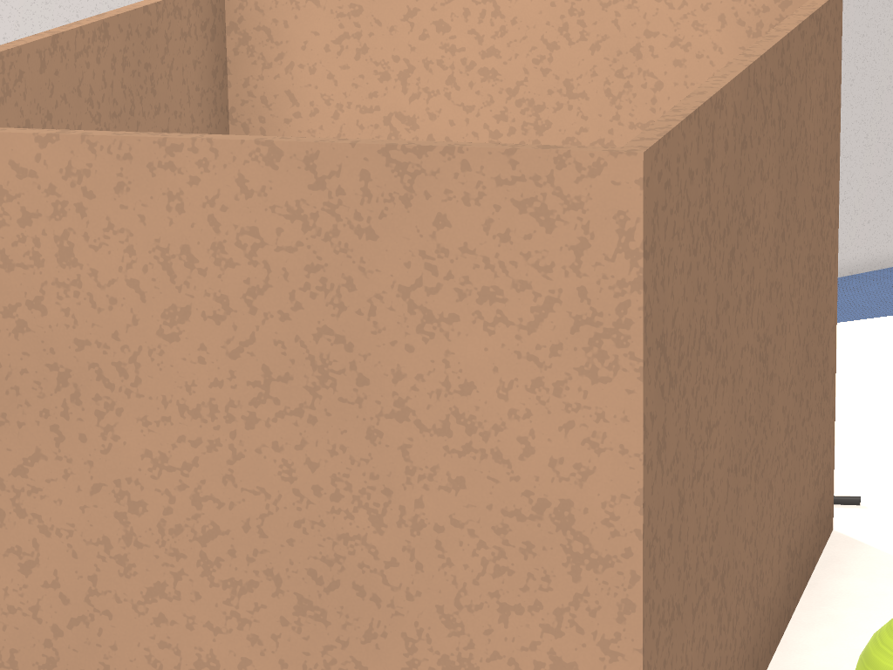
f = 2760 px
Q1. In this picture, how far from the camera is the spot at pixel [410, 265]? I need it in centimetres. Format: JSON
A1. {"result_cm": 74.3}

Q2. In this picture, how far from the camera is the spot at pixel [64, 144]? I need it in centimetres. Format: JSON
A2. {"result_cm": 76.2}

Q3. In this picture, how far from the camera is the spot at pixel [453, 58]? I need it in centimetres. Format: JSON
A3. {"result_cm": 111.5}

